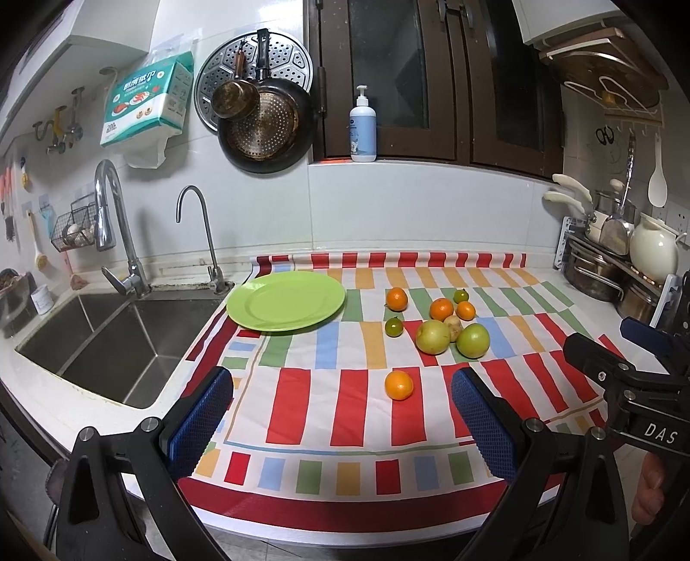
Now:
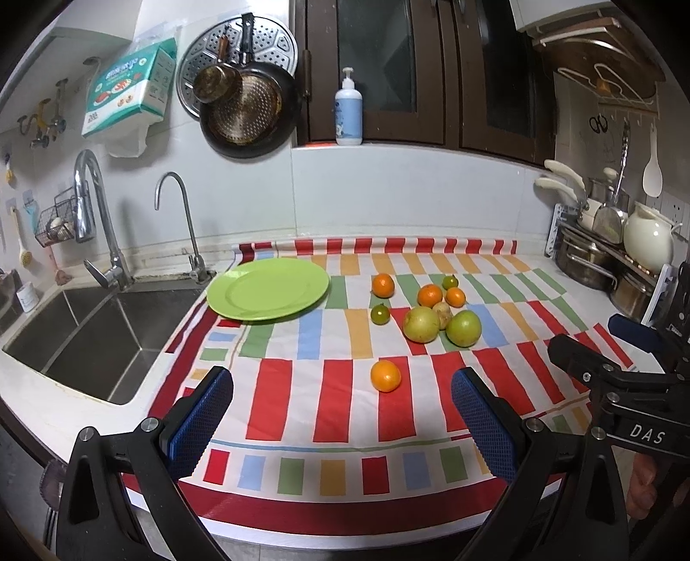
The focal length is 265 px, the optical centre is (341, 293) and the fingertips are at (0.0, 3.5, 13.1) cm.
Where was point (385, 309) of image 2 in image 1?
[399, 322]
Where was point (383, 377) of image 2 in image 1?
[397, 386]
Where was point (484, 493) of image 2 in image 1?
[489, 495]
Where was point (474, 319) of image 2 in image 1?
[483, 332]
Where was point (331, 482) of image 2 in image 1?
[347, 483]
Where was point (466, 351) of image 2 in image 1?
[475, 362]
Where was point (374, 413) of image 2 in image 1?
[387, 420]
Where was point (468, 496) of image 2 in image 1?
[474, 497]
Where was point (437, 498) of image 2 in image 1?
[445, 498]
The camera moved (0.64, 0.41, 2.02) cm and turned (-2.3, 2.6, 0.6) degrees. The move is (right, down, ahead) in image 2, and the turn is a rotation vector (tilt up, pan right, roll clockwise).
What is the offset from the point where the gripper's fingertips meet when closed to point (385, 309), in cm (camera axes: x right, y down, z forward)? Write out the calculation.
Match in image 1: (399, 322)
Lens distortion: small
With the camera's turn undone = (399, 322) rotated by (2.3, -2.6, -0.6) degrees = (387, 311)
Parallax in x = 387 - 385 = 2 px, too small to triangulate
Depth by eye ≈ 38.2 cm
Right of the camera = (x - centre x) * depth / focal length = (385 - 341) * 38.2 / 265 = 6.3 cm
Down from the camera = (y - centre y) * depth / focal length = (309 - 293) * 38.2 / 265 = 2.3 cm
Offset = (right, down, depth) - fingertips = (6.3, 2.3, 38.2) - (0.0, 3.5, 13.1) = (6.3, -1.2, 25.1) cm
Between the fingers? no
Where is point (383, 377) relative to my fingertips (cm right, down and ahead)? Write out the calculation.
Match in image 1: (397, 386)
Lens distortion: small
With the camera's turn undone = (397, 386) rotated by (2.3, -2.6, -0.6) degrees = (385, 373)
Parallax in y = 373 - 377 = -4 px, too small to triangulate
Depth by eye ≈ 26.9 cm
Right of the camera ≈ 4.5 cm
Down from the camera ≈ 8.9 cm
Offset = (right, down, depth) - fingertips = (4.5, 8.9, 26.9) - (0.0, 3.5, 13.1) = (4.5, 5.4, 13.8) cm
Between the fingers? no
